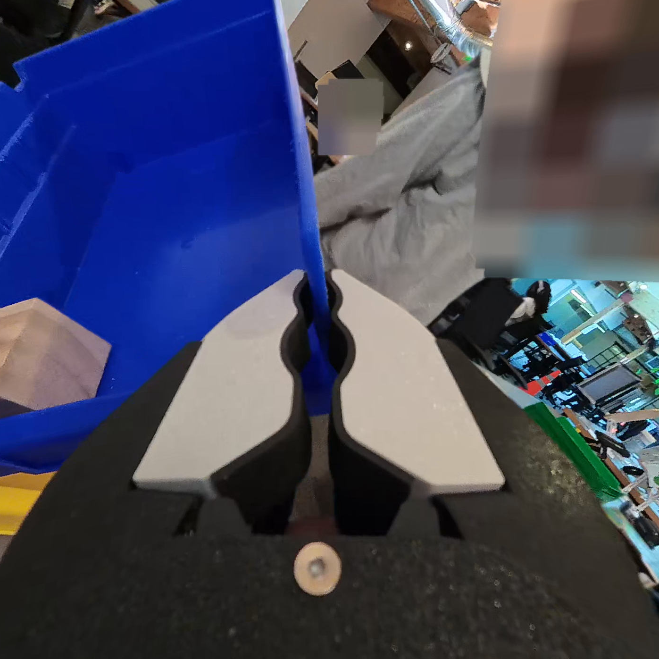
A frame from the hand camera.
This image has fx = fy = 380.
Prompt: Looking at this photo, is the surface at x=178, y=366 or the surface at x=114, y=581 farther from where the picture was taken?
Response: The surface at x=178, y=366.

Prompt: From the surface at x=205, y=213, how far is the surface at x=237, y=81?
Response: 11.9 cm.

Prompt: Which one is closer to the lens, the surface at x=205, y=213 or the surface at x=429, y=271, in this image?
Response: The surface at x=205, y=213.

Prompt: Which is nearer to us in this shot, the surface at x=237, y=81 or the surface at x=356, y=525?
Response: The surface at x=237, y=81.

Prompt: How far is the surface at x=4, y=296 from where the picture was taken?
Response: 22.1 cm.

